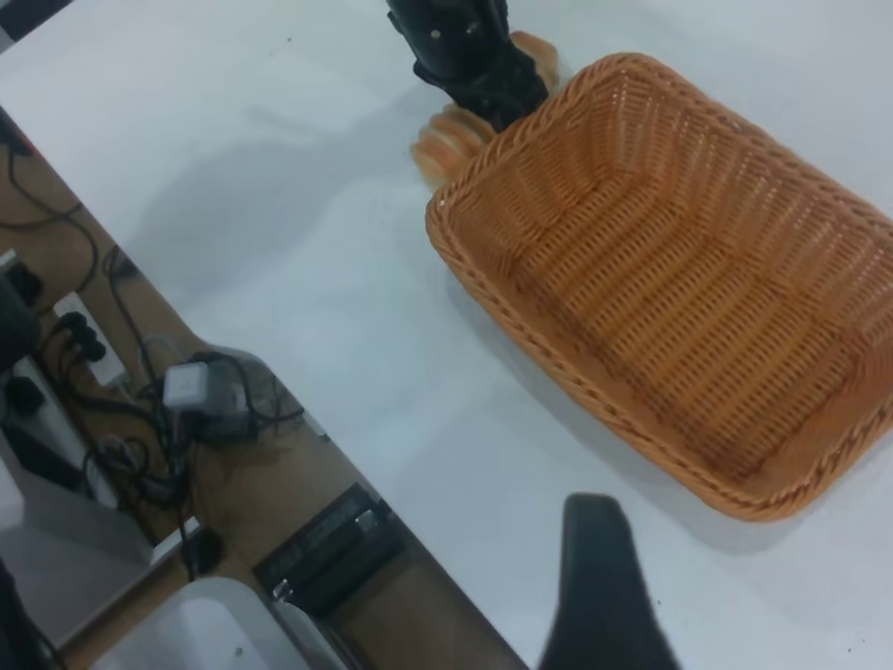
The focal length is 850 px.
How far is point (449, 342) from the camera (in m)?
0.613
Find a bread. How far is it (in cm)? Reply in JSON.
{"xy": [440, 138], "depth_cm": 64.6}
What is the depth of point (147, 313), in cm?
168.4
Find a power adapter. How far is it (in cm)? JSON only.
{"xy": [186, 385], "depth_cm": 142.7}
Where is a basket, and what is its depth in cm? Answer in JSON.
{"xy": [461, 258], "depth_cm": 53.4}
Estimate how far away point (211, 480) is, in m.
1.525
